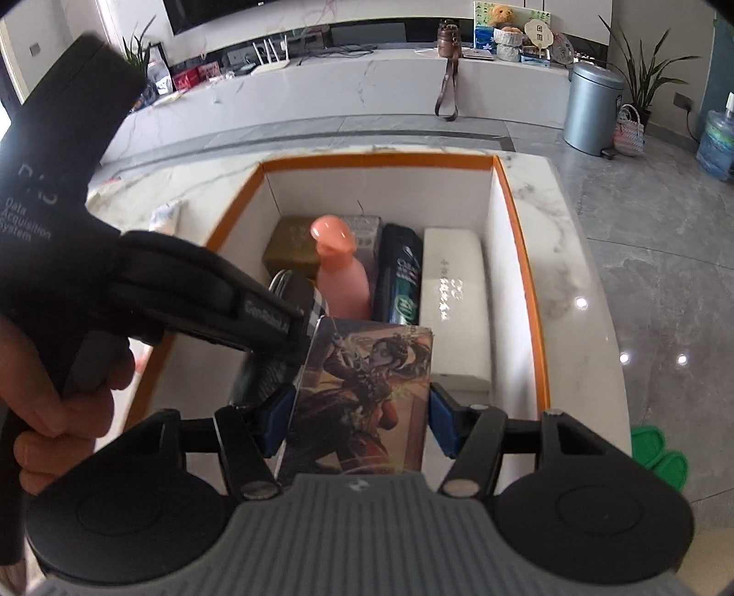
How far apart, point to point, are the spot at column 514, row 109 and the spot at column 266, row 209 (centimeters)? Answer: Straight line: 150.5 centimeters.
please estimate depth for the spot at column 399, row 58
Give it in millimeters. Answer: Maybe 1233 millimeters.
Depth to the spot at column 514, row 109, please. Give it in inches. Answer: About 50.4 inches from the camera.
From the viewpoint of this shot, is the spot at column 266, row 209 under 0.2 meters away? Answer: no
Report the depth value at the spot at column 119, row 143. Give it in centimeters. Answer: Estimated at 180.5 centimeters.
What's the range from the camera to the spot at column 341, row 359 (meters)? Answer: 0.129 meters, roughly.
